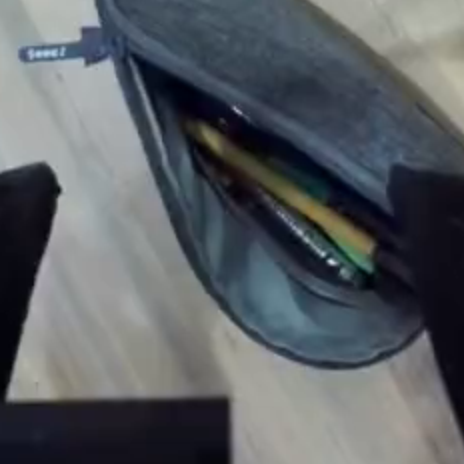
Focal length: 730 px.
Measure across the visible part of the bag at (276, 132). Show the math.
Physical span ≈ 12.7 cm
Edge pixels: (176, 233), (365, 44)
Apparent span = √((365 − 176)² + (233 − 44)²) = 267 px
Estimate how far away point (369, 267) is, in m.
0.354
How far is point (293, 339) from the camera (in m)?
0.320
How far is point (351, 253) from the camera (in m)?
0.355
